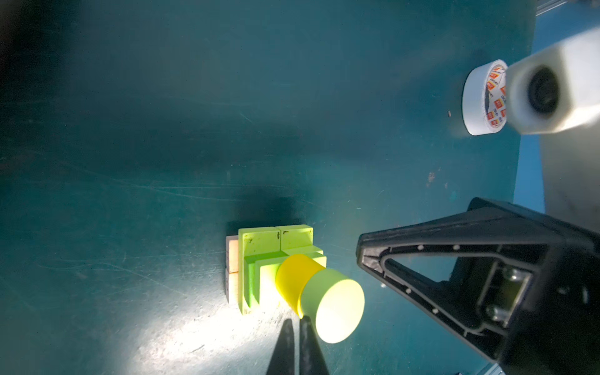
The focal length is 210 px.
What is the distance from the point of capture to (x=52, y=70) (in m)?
0.120

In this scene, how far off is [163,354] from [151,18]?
22.5cm

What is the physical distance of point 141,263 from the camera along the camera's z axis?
0.491 ft

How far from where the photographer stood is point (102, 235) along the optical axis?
0.138m

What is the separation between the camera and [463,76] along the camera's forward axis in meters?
0.305

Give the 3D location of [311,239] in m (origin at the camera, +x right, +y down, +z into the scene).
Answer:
(0.012, 0.030, 0.179)

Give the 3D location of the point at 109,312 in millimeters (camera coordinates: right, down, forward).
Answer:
(-130, 71, 144)

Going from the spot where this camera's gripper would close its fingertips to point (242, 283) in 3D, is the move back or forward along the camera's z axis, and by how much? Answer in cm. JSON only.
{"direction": "forward", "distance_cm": 6.3}

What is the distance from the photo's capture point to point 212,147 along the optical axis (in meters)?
0.163

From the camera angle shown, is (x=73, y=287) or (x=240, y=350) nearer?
(x=73, y=287)

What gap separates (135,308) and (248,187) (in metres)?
0.115

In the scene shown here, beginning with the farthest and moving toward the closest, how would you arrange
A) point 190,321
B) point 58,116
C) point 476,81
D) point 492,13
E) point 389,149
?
1. point 492,13
2. point 476,81
3. point 389,149
4. point 190,321
5. point 58,116

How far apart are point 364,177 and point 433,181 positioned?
133 mm

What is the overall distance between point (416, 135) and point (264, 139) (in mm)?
207

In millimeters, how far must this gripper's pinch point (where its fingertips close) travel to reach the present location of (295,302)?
23

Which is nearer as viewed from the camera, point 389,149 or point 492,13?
point 389,149

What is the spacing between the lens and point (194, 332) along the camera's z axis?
0.171 metres

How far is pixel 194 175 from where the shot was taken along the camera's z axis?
0.522 ft

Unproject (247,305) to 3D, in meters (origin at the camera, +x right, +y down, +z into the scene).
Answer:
(-0.034, 0.068, 0.147)

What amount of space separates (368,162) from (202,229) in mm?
184

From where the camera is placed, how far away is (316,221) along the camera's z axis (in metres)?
0.215

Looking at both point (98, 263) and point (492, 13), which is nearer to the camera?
point (98, 263)

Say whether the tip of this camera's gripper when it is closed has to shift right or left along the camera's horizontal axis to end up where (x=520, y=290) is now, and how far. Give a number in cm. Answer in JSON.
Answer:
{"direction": "right", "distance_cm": 10.4}

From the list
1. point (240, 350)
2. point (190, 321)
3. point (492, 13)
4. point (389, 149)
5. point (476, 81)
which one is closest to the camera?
point (190, 321)

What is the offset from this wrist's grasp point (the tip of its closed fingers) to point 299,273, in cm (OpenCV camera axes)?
(0.2, -1.1, 3.0)

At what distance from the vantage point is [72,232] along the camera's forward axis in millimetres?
131

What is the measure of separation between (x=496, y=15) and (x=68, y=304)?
0.596 meters
